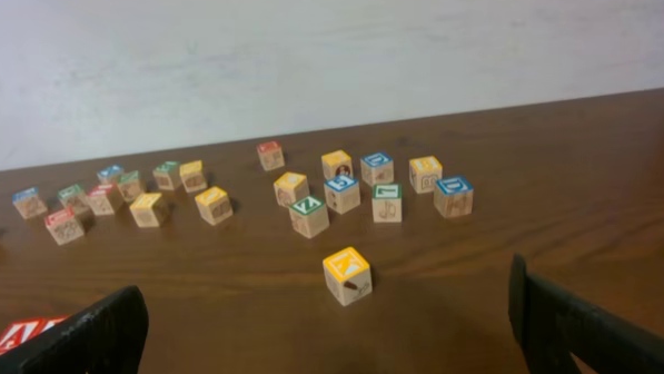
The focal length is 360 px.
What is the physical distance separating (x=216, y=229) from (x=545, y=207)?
0.364m

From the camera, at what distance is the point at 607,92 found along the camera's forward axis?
0.608m

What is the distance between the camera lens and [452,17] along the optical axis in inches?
21.27

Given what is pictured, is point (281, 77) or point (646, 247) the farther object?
point (281, 77)

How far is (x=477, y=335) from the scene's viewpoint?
0.272 m

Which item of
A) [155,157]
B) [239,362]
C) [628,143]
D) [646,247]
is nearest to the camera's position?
[239,362]

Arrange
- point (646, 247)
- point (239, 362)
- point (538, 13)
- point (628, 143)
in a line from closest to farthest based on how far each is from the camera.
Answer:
point (239, 362) → point (646, 247) → point (628, 143) → point (538, 13)

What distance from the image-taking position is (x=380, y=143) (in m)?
0.559

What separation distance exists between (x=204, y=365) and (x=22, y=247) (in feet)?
1.099

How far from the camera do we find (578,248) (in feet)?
1.085

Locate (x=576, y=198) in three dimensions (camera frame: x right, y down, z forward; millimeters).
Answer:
(262, 12, 392)

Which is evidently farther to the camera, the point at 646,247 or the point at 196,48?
the point at 196,48

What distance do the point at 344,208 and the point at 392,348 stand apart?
175mm

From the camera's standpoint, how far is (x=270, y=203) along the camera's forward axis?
453 millimetres

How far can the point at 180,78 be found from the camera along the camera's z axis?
1.897 ft

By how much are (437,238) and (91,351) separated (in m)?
0.333

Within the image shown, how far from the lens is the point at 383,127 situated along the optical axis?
607mm

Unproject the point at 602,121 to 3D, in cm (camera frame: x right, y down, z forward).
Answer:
(39.2, -9.5, 53.1)

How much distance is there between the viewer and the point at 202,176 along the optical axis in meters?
0.495

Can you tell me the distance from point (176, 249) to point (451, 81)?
0.481 m

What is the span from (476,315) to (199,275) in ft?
0.844

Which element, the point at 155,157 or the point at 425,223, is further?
the point at 155,157

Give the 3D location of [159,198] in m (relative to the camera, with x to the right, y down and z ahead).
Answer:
(-0.214, 0.014, 0.439)
